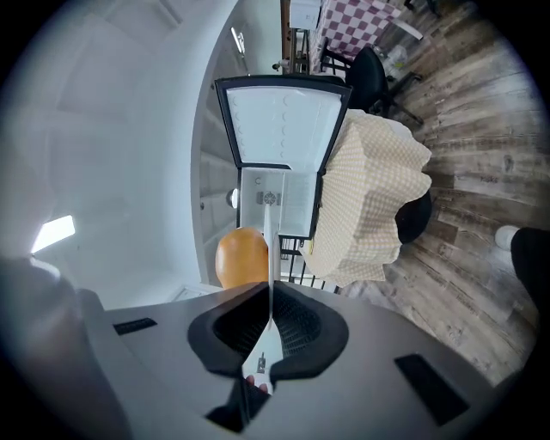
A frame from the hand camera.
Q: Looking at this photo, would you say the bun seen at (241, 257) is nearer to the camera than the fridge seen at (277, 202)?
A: yep
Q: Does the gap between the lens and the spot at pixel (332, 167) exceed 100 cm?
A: nope
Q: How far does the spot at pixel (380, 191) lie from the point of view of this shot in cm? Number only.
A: 32.4
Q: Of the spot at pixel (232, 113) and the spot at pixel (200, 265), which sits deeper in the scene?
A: spot at pixel (200, 265)
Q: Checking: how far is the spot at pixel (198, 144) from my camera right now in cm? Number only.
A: 150.7
